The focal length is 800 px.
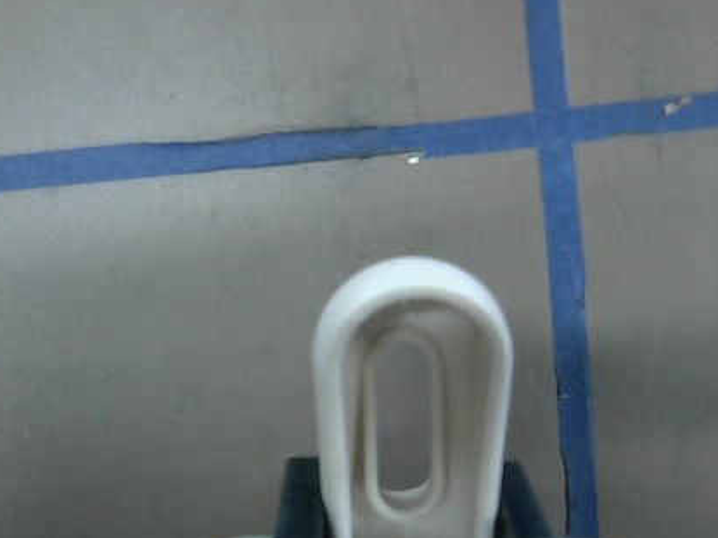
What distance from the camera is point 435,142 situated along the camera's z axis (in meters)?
0.23

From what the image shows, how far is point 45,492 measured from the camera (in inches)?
9.16

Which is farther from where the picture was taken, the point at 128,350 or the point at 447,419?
the point at 128,350

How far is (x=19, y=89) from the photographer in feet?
0.77

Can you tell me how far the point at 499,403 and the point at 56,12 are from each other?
0.587 ft

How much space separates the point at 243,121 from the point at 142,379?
0.265 feet

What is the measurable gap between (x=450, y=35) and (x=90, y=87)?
10.4cm

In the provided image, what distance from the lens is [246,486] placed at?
9.15 inches

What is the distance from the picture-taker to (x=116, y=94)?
0.768 ft

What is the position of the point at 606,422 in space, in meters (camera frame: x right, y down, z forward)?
(0.072, 0.045, 0.233)

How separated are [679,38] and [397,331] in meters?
0.15

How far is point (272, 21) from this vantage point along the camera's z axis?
233mm

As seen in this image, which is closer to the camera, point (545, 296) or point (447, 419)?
point (447, 419)

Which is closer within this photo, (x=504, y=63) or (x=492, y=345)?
(x=492, y=345)

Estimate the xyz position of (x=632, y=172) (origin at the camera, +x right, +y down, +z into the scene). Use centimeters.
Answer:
(7.8, -2.8, 23.3)

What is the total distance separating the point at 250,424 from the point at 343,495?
10.5 centimetres

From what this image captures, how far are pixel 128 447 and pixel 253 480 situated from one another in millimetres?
38

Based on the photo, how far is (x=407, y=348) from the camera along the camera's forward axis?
0.757 ft

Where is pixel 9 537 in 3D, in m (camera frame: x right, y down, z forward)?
(-0.105, 0.080, 0.232)

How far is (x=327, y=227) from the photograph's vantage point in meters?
0.23

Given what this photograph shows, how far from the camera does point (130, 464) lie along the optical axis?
23.3 centimetres
